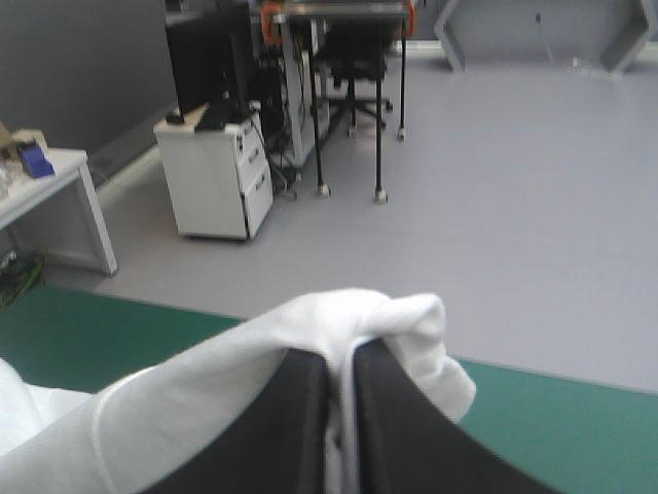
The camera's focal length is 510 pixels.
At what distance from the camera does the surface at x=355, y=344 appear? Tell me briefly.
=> The surface at x=355, y=344 has a depth from the camera of 103 millimetres.
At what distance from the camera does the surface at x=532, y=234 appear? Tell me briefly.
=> The surface at x=532, y=234 has a depth from the camera of 2438 millimetres.
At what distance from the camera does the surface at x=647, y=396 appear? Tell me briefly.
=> The surface at x=647, y=396 has a depth from the camera of 781 millimetres.
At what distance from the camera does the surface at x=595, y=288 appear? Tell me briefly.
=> The surface at x=595, y=288 has a depth from the camera of 2076 millimetres.
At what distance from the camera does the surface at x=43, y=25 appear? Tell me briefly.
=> The surface at x=43, y=25 has a depth from the camera of 2647 millimetres.
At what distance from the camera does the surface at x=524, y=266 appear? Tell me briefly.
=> The surface at x=524, y=266 has a depth from the camera of 2228 millimetres.
